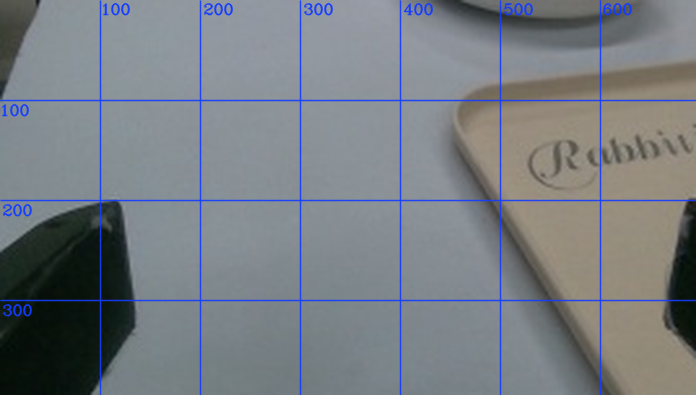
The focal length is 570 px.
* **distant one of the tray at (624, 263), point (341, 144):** point (341, 144)
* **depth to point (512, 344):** 20cm
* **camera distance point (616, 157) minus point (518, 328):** 6cm
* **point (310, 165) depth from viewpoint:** 26cm
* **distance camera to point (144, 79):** 31cm
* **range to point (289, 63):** 32cm
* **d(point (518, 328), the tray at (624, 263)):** 5cm
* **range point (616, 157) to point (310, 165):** 14cm
